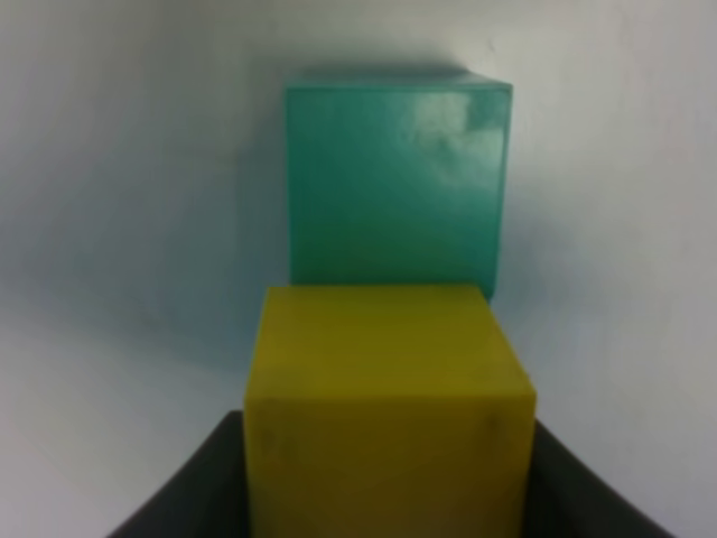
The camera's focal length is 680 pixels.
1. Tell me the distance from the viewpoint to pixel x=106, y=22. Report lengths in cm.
Approximately 15.6 centimetres.
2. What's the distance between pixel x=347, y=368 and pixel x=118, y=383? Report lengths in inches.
It comes to 4.3 inches.
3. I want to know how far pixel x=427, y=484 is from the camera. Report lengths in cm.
I'd say 10.4 centimetres.
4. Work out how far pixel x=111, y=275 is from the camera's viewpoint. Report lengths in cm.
I'd say 17.9 centimetres.
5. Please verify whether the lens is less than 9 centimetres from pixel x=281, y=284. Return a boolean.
false
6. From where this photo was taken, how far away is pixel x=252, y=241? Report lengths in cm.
I'd say 17.7 centimetres.
